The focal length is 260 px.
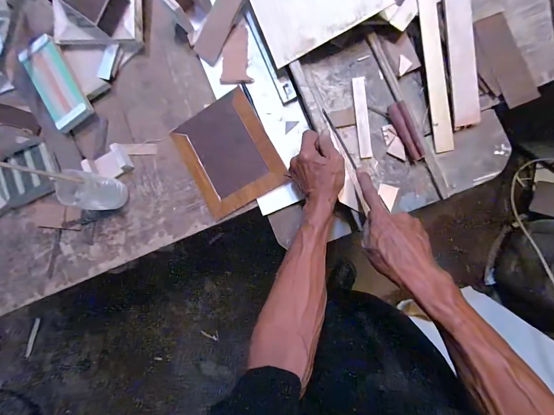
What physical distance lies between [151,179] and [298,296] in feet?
1.21

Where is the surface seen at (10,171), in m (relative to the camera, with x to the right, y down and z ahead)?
(-0.532, -0.072, 0.525)

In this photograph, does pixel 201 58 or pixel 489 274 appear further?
pixel 489 274

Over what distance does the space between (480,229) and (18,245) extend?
4.899 feet

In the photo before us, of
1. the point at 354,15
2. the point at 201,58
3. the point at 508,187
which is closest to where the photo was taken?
the point at 354,15

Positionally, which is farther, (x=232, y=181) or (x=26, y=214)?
(x=26, y=214)

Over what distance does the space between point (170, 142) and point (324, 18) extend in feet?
1.13

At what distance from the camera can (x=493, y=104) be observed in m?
0.43

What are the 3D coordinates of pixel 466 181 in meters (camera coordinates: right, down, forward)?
(0.319, -0.044, 0.443)

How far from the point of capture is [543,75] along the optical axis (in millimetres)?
430

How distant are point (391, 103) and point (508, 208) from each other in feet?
3.11

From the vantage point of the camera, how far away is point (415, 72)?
1.485ft

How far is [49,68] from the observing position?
511mm

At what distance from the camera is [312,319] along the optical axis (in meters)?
0.31

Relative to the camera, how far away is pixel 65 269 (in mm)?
518

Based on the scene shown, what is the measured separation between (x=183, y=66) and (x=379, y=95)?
1.225ft

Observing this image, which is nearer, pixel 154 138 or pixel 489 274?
pixel 154 138

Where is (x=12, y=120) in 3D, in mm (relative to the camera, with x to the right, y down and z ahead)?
(-539, -178, 535)

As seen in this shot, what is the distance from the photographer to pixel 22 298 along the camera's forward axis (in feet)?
1.70

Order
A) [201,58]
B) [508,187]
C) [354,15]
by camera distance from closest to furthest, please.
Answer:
[354,15]
[201,58]
[508,187]

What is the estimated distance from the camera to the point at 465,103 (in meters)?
0.43

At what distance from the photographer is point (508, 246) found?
101.9 cm

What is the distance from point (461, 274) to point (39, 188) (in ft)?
4.81
